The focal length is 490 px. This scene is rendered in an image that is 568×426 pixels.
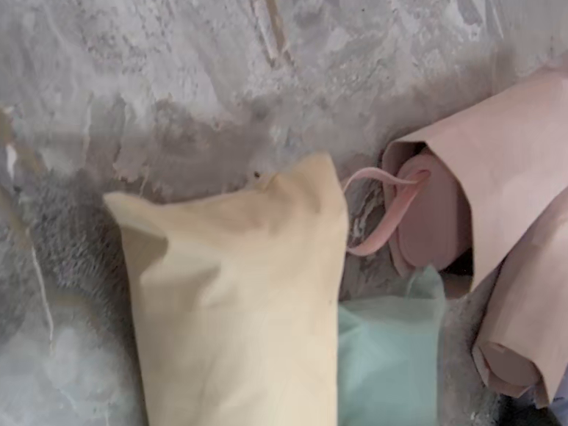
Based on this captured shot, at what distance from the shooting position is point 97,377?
134mm

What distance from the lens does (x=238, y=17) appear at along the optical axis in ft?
0.598

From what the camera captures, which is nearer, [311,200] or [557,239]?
[311,200]

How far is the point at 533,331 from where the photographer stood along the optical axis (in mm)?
340

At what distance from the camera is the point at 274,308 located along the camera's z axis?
13.0 centimetres

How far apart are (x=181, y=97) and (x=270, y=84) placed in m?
0.045

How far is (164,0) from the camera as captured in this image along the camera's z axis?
0.156m

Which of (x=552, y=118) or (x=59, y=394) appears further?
(x=552, y=118)

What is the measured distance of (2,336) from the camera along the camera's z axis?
0.364ft

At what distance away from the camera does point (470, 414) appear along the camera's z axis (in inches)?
14.33

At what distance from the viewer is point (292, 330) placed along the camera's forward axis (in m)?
0.133

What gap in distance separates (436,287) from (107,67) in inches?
6.25

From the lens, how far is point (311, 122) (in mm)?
216

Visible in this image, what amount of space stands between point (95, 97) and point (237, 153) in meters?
0.059

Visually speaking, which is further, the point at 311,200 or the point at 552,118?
the point at 552,118

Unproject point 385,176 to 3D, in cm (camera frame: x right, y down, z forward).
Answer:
(4.0, -1.3, 24.2)

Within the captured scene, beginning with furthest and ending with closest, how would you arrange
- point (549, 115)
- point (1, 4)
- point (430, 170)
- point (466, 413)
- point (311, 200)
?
point (466, 413) → point (549, 115) → point (430, 170) → point (311, 200) → point (1, 4)

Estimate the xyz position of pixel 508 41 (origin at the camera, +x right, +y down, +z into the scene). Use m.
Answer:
(0.128, -0.094, 0.376)

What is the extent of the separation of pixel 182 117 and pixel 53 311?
0.072 meters

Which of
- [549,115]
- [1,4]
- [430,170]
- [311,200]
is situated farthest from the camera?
[549,115]

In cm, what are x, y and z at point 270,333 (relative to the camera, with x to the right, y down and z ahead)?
(-0.4, 2.9, 12.9)

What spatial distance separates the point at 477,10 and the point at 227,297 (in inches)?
10.63

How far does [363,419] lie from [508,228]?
127 mm
